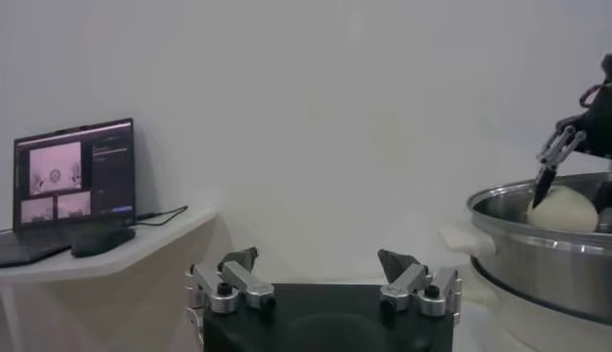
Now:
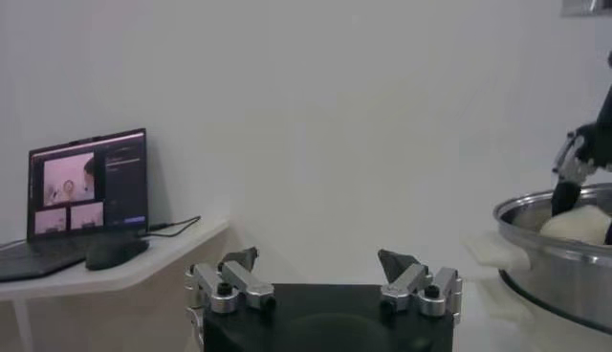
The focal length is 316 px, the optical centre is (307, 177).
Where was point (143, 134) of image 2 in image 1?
[131, 124]
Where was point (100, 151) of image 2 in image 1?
[87, 141]
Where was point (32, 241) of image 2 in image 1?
[18, 230]
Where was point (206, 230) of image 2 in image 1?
[192, 219]
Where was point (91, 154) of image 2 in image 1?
[77, 143]
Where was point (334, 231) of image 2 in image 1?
[319, 221]
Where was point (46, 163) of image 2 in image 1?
[31, 152]
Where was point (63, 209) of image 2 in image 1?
[50, 199]
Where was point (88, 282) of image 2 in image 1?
[74, 269]
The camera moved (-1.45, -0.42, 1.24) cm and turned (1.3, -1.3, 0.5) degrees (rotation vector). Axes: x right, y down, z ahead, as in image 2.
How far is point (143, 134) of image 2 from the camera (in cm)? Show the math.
In image 1: (131, 124)
Lens distortion: small
Without the rotation = (131, 124) rotated by (-1.3, 1.3, -0.5) degrees = (140, 133)
Disparity in x = 140 − 143 = -3 px, too small to triangulate
Depth by eye ≈ 79.5 cm
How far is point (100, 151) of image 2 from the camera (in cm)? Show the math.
In image 1: (87, 141)
Lens distortion: small
Without the rotation = (87, 141) rotated by (-1.3, 1.3, -0.5) degrees = (98, 151)
Disparity in x = 98 − 100 = -2 px, too small to triangulate
Depth by eye ≈ 81.8 cm
